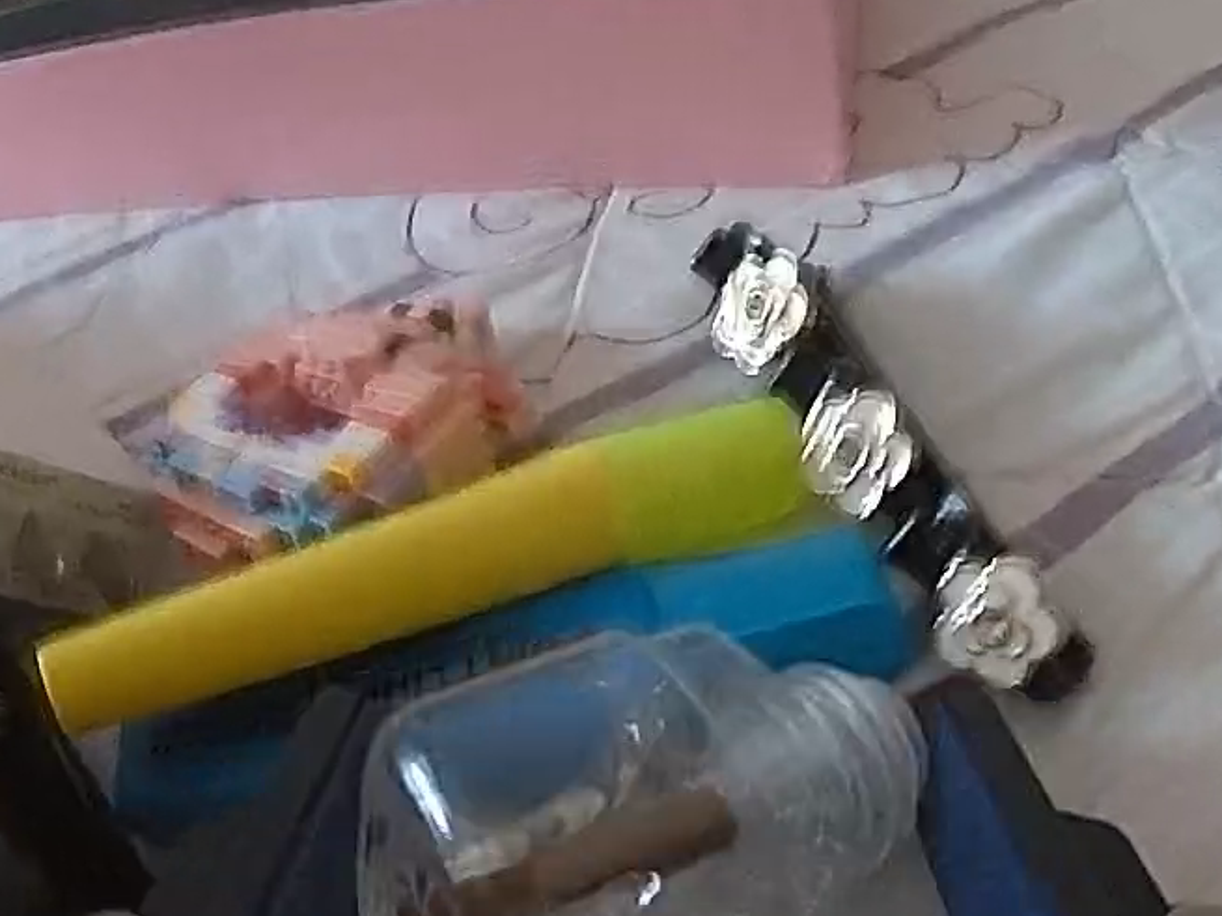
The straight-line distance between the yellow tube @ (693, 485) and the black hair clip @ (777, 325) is 3.3 centimetres.
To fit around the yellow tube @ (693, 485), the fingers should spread 1.5 centimetres.
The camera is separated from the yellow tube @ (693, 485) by 14.9 centimetres.
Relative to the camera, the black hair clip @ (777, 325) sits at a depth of 16.9 centimetres.
